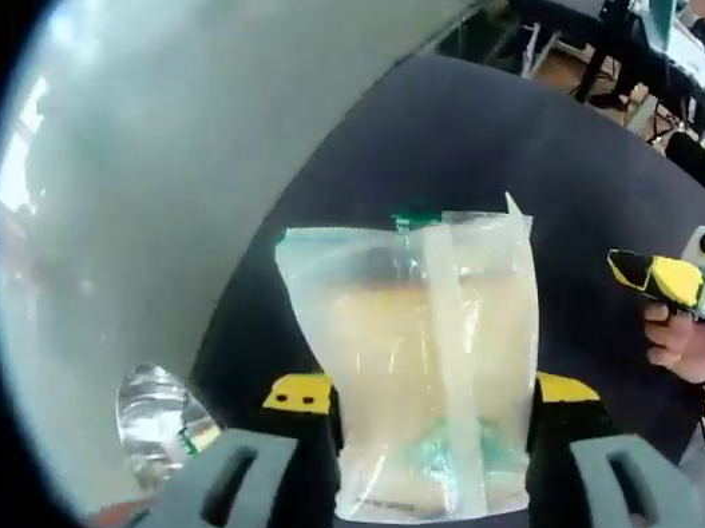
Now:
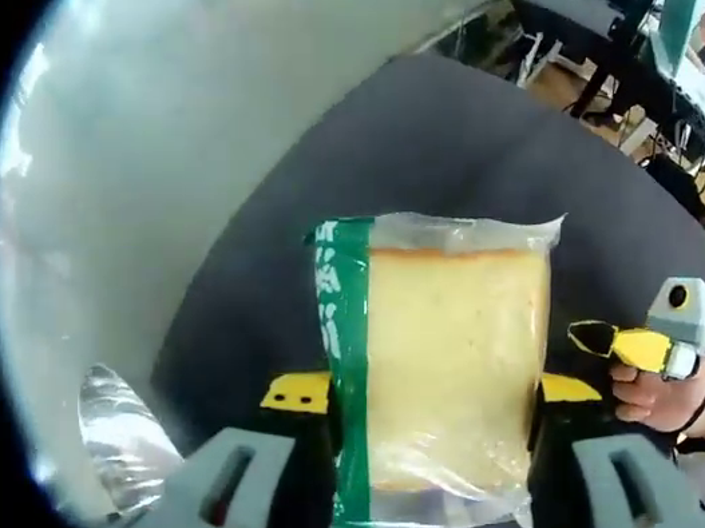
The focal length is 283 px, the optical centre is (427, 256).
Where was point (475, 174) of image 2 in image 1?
[488, 162]
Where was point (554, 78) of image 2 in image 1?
[557, 65]
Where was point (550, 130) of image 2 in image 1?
[555, 115]
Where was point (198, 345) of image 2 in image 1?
[237, 343]
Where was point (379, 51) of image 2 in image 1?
[386, 56]
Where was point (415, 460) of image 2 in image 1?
moved
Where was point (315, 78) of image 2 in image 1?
[329, 86]
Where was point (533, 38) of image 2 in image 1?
[530, 28]
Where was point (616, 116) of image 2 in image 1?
[622, 97]
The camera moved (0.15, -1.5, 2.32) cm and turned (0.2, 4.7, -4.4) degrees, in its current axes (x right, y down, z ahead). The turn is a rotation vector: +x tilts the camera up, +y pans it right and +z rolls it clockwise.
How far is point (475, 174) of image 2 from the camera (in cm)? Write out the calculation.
Same point in image 1: (488, 162)
Lens distortion: small
Without the rotation = (488, 162) rotated by (-0.2, -4.7, 4.4) degrees = (471, 168)
Disparity in y = 168 − 174 = -6 px, too small to triangulate
Depth by eye ≈ 31.7 cm
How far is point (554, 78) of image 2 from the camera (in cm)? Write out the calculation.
Same point in image 1: (557, 65)
Lens distortion: too large to triangulate
Depth by eye ≈ 142.0 cm
